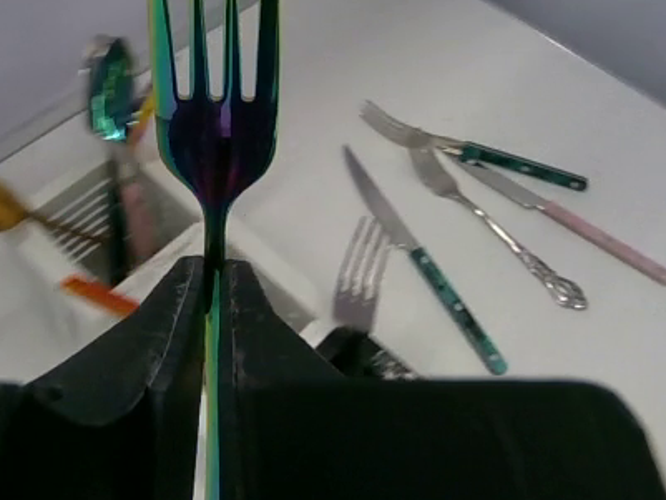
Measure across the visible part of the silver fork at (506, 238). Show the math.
Actual size ≈ 19.3 cm
Opposite edges: (410, 150), (581, 308)
Size in the image = √((581 - 410)² + (308 - 150)²) = 233 px
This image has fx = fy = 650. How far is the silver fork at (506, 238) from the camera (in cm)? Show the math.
Distance from the camera = focal length × actual size / size in the image = 650 × 19.3 / 233 = 53.8 cm
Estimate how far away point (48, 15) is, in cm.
54.9
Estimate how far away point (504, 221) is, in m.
0.559
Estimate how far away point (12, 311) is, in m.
0.492
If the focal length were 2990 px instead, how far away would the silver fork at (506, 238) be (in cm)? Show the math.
Distance from the camera = focal length × actual size / size in the image = 2990 × 19.3 / 233 = 247.7 cm
